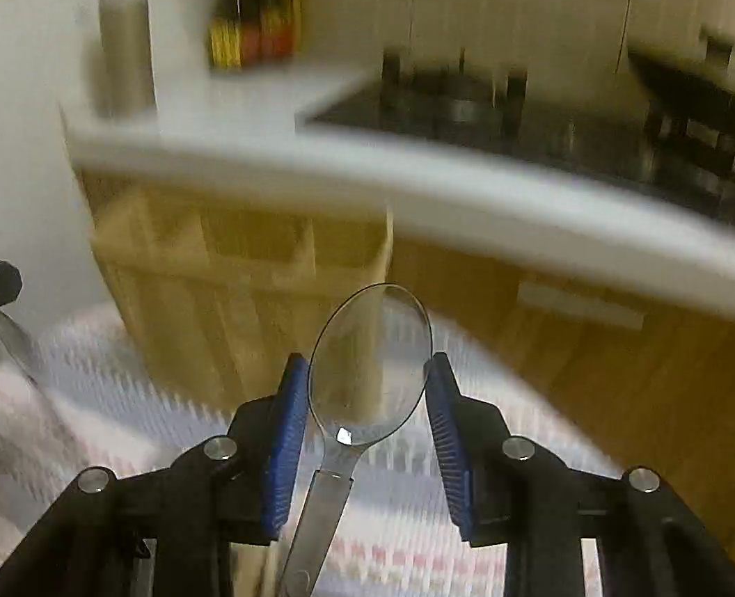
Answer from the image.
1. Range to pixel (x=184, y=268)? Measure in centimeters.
Approximately 21.0 cm.
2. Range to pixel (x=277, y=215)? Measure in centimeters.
Approximately 26.4 cm.
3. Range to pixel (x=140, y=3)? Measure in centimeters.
Approximately 38.4 cm.
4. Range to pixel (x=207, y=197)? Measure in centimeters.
Approximately 26.4 cm.
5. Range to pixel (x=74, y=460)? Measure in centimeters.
Approximately 25.6 cm.
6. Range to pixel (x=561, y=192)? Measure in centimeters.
Approximately 37.2 cm.
